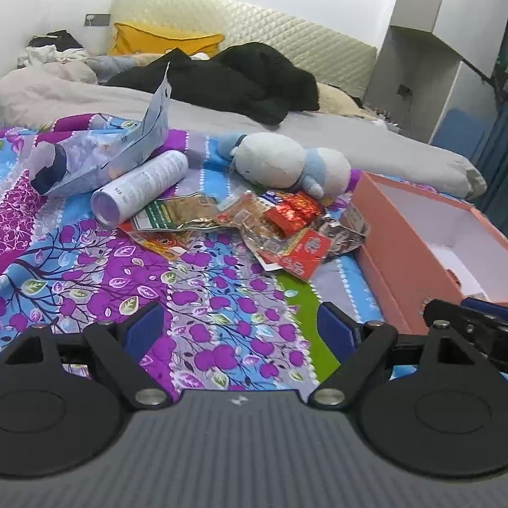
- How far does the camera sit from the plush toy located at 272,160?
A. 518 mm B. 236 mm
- A
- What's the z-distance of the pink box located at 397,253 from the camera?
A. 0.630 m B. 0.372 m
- B
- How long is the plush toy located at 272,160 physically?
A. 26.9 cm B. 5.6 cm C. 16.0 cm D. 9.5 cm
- A
